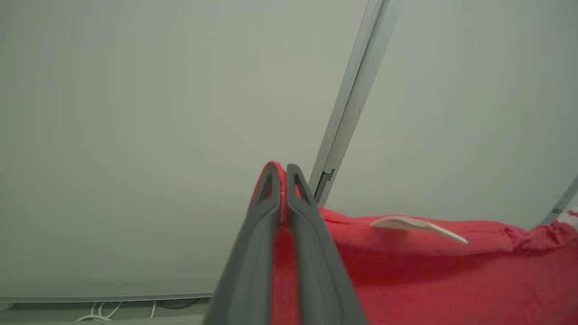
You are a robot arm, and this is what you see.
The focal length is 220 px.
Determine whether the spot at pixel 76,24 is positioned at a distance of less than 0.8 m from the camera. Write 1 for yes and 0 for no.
1
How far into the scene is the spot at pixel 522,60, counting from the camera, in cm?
54.7
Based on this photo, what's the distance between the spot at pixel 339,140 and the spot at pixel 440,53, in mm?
302
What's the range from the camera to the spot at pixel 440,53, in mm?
492
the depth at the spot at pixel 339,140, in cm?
52.5
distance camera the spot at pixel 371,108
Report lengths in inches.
20.1
